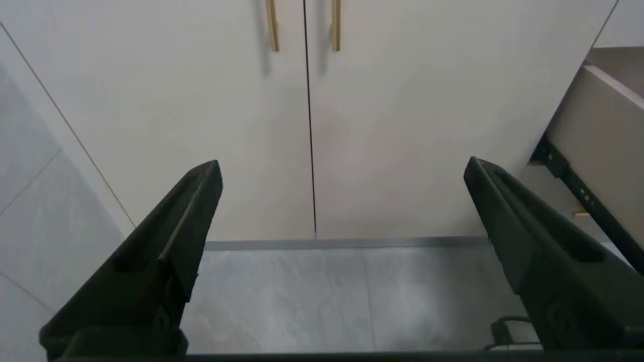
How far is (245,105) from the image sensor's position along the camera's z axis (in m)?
0.514

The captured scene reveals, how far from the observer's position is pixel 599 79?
18.83 inches

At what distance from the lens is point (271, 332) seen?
71.6cm

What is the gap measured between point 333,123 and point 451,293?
1.704 ft

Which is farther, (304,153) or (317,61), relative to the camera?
(304,153)

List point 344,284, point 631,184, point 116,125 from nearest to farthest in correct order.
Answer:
point 631,184 → point 116,125 → point 344,284

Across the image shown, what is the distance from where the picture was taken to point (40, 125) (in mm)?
512

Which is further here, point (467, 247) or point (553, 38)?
point (467, 247)

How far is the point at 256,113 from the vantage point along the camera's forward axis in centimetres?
52.5

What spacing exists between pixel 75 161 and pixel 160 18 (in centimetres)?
32.1

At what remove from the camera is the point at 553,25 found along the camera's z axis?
44.5 cm

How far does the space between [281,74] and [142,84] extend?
20.5 centimetres

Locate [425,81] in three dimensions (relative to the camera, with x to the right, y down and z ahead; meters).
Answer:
(0.159, -0.156, 0.498)

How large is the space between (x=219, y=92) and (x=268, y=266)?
490mm

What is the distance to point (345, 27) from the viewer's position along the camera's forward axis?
1.437ft

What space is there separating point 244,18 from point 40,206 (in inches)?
17.42

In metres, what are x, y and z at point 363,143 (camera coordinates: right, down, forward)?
(0.075, -0.073, 0.577)

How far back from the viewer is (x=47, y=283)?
0.541 m

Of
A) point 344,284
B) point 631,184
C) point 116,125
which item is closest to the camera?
point 631,184

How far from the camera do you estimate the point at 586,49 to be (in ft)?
1.545

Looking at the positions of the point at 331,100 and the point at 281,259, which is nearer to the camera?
the point at 331,100

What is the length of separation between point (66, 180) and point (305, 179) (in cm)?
42.0

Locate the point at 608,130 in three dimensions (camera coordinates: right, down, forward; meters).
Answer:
(0.411, -0.078, 0.464)
